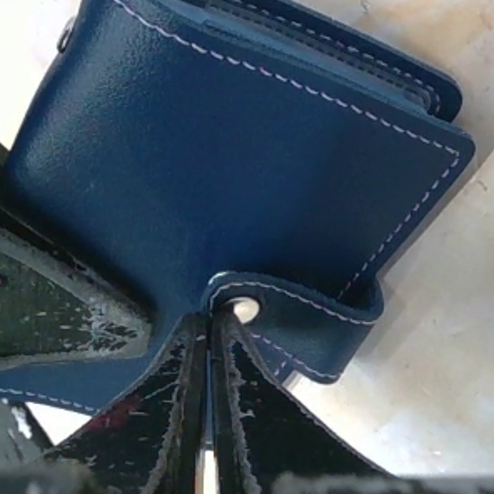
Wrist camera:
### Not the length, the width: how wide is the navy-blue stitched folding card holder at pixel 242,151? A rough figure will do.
The navy-blue stitched folding card holder at pixel 242,151: about 7cm.

